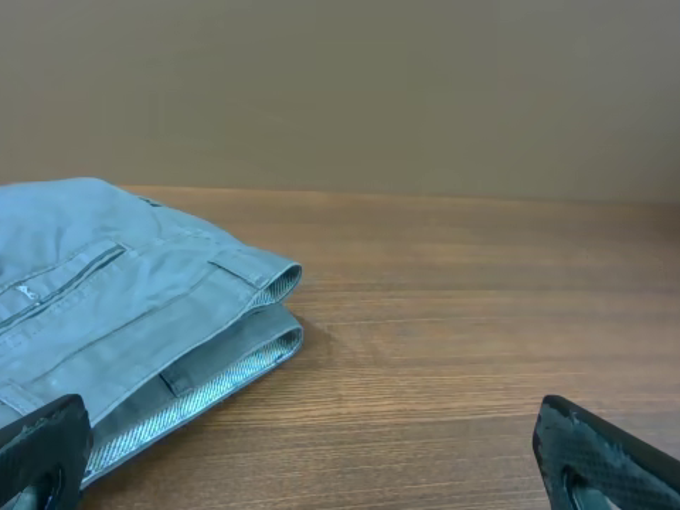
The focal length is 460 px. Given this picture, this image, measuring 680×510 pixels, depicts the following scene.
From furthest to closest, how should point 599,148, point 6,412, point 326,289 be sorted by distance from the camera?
point 599,148 → point 326,289 → point 6,412

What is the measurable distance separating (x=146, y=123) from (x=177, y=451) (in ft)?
1.357

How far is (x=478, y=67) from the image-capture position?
0.574 m

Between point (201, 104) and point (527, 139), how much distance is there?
43.4 cm

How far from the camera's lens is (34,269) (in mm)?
290

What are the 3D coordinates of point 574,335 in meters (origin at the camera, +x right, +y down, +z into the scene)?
(0.213, 0.073, 0.427)

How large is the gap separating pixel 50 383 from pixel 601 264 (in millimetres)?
564

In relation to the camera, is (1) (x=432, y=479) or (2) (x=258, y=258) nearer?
(1) (x=432, y=479)

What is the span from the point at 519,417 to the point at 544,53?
45.5 cm

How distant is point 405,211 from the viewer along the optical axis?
24.20 inches

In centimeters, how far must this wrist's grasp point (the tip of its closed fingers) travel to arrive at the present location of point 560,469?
4.8

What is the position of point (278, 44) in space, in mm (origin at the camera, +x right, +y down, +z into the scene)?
(-71, -241, 522)

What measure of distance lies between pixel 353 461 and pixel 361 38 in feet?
1.481

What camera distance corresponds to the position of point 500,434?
32.1 centimetres

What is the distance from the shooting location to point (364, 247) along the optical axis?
1.707ft

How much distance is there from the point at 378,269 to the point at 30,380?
1.072ft

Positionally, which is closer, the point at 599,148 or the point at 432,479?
the point at 432,479

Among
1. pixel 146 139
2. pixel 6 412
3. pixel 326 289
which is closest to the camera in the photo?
pixel 6 412

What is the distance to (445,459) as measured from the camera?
0.298 m

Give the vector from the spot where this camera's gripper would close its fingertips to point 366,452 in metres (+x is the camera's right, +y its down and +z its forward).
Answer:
(0.022, 0.093, 0.200)

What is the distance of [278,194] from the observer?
0.613 metres

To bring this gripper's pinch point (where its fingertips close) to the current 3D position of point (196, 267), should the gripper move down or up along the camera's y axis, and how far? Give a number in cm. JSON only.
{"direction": "up", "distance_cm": 2.6}

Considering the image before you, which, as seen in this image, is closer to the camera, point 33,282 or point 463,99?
point 33,282

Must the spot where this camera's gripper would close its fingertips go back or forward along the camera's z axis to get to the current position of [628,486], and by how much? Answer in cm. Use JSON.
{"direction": "back", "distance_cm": 2.5}

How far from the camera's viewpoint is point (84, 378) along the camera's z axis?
0.766 feet

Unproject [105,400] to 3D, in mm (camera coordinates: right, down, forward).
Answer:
(-118, 73, 223)

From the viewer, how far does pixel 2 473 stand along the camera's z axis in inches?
2.63
